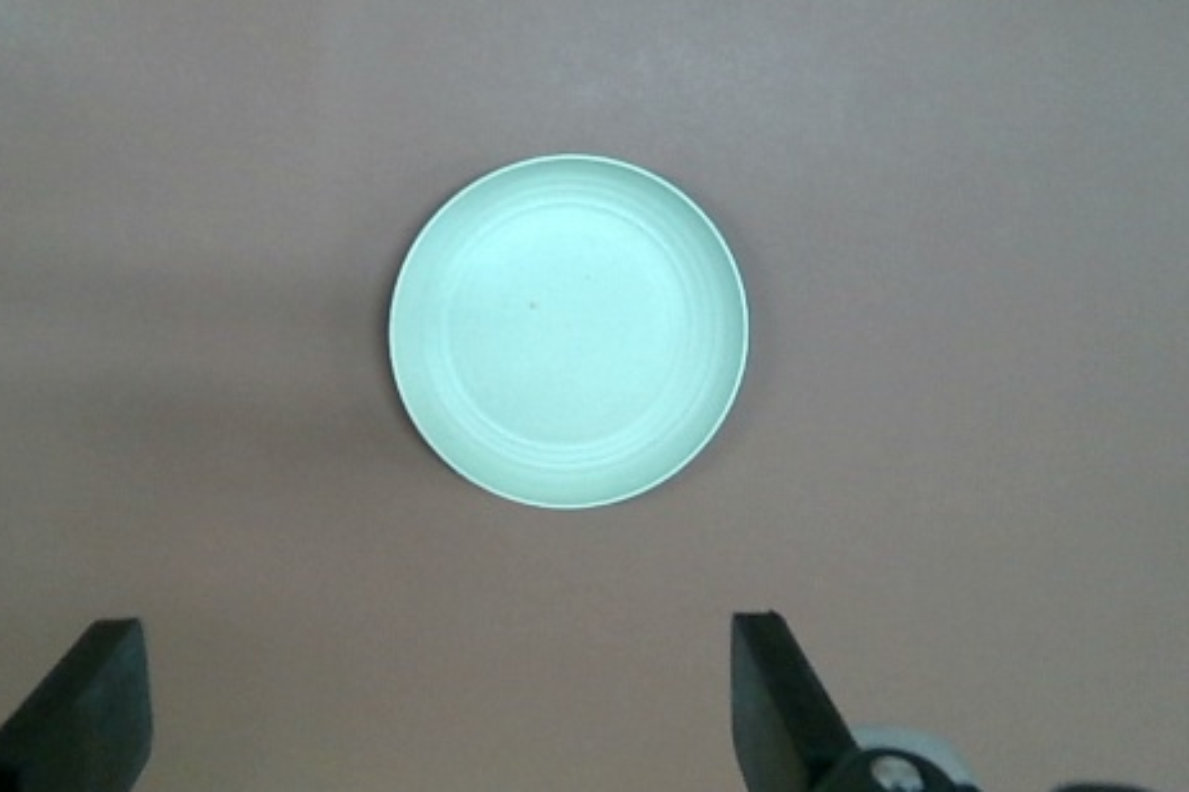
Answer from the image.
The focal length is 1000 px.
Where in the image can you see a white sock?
not in the image
